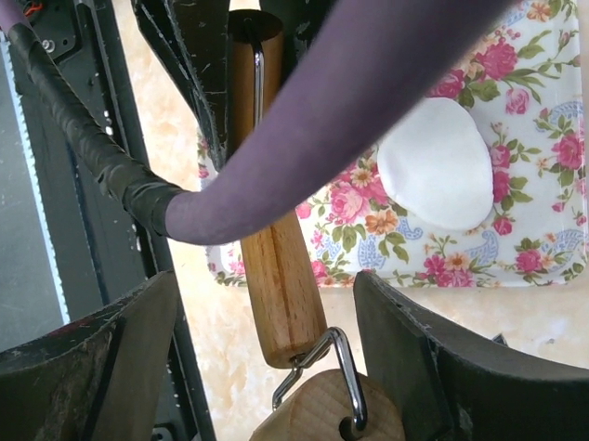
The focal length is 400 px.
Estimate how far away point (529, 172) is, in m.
0.29
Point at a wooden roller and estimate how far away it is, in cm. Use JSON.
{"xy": [291, 322], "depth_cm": 13.5}
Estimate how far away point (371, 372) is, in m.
0.12
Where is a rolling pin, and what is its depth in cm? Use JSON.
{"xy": [309, 341], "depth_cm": 13.2}
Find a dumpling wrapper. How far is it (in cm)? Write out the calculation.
Location: (433, 153)
Endpoints: (404, 207), (479, 133)
Span in pixels = √((479 - 404)² + (207 - 133)²) = 105 px
Real span ≈ 7.5 cm
Distance from the camera = focal length · real span / span in pixels = 400 · 7.5 / 105 = 28.6 cm
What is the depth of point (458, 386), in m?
0.07
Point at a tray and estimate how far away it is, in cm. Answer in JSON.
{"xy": [515, 83], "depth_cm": 29.1}
